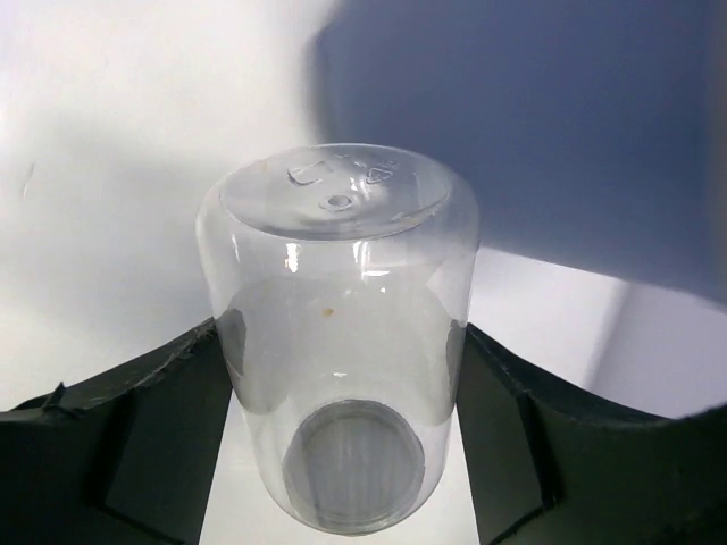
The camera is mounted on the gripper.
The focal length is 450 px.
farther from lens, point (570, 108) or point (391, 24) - point (391, 24)
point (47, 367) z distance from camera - 238 mm
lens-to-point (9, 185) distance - 214 mm
